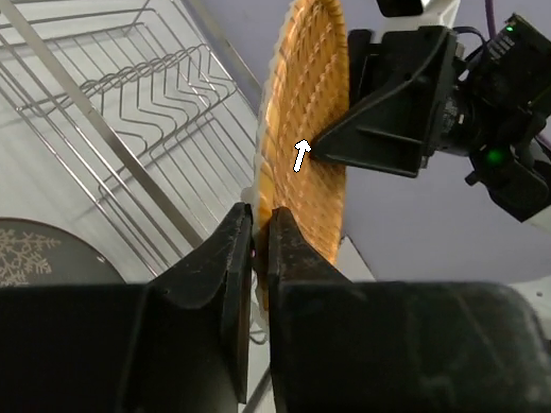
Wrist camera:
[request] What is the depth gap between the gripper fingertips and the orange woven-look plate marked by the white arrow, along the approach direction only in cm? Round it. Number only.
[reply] 8
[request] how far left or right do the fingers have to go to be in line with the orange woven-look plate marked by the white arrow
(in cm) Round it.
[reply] 2 right
